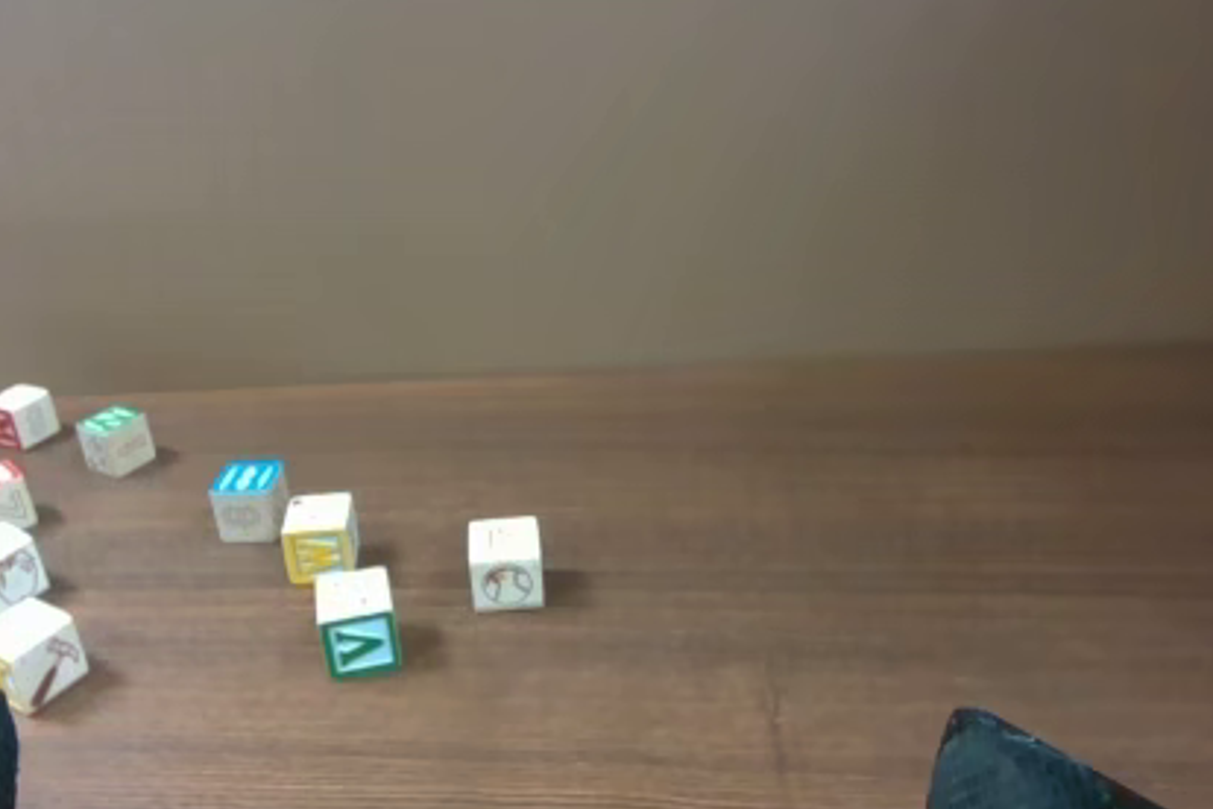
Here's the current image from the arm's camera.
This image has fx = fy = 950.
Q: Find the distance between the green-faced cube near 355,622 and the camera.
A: 0.369 m
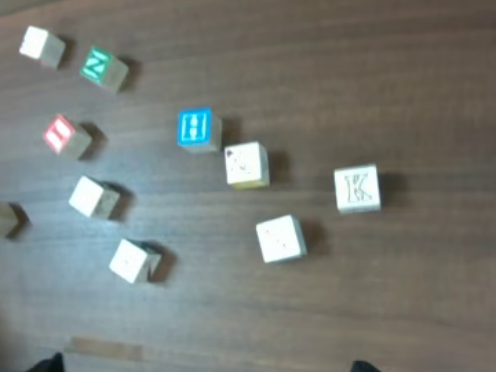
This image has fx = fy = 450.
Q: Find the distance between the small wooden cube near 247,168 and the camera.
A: 0.363 m
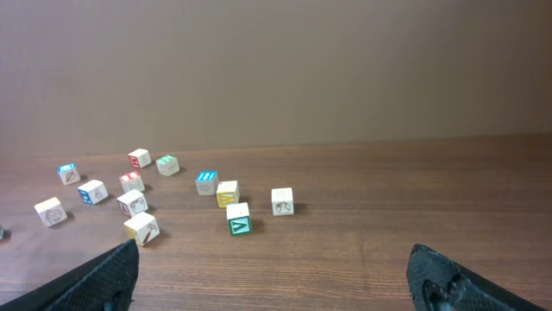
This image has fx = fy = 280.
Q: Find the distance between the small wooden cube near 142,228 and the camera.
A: 0.368 m
